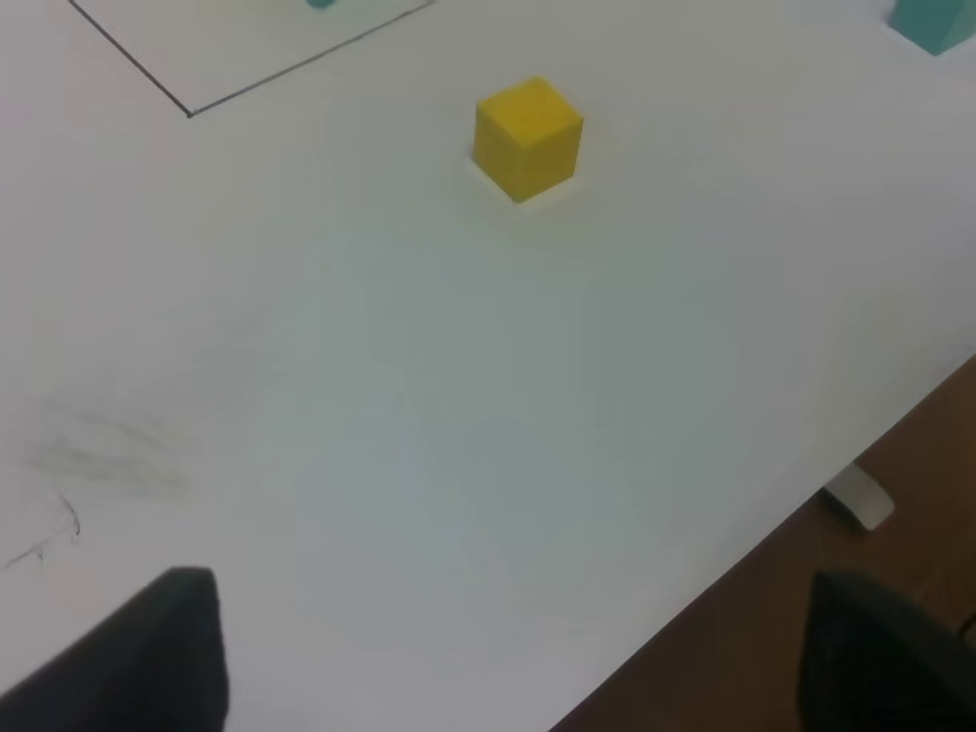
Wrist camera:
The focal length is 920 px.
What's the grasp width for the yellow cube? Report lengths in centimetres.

5.9 centimeters

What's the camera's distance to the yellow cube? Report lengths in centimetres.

45.1 centimeters

